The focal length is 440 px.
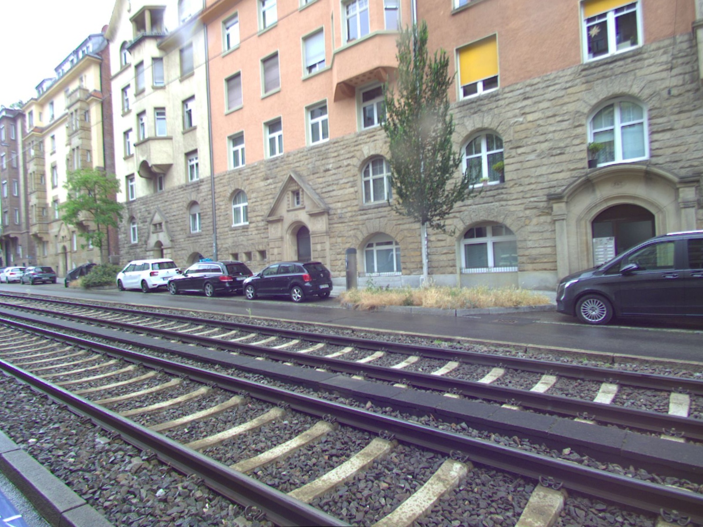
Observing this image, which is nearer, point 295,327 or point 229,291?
point 295,327

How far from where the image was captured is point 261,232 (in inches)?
913

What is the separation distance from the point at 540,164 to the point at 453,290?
5.20 metres

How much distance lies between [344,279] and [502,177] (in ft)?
25.8

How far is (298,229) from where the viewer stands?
22.2 m

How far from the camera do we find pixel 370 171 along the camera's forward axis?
1924cm

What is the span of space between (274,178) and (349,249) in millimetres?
6084

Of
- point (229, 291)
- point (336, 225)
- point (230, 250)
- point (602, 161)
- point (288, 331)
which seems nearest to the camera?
point (288, 331)

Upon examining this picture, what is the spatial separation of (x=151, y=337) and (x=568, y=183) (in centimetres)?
1291

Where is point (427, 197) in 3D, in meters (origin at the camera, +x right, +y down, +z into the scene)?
(2.16, -1.82, 12.65)

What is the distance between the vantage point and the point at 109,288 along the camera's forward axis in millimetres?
25801

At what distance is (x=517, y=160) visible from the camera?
15.2 metres

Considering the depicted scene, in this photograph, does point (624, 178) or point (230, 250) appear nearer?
point (624, 178)

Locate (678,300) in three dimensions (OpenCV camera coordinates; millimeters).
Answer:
(6306, 698, 8904)

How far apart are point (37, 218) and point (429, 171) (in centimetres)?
4524

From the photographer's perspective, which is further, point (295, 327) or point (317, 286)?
point (317, 286)

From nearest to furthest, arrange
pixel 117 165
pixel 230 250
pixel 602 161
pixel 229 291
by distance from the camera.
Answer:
pixel 602 161 < pixel 229 291 < pixel 230 250 < pixel 117 165

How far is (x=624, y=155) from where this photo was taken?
13.8 m

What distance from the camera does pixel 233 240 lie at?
973 inches

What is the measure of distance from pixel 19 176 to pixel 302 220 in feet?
151

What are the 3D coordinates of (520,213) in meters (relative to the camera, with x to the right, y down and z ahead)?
(5.69, -1.66, 15.20)

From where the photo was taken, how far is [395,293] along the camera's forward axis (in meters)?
14.8

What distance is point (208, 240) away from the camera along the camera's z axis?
2616 cm
